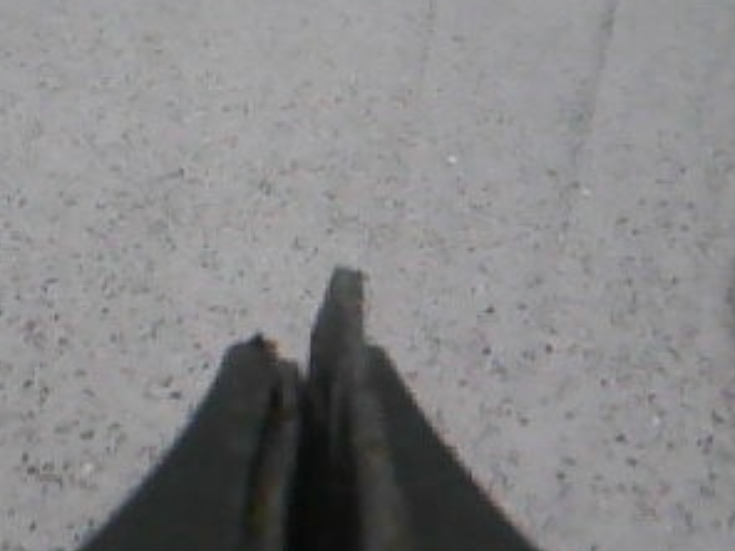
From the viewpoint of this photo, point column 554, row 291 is 33.5 centimetres away.
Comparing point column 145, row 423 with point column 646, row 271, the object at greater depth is point column 646, row 271.
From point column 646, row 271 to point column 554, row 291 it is 3.5 centimetres.
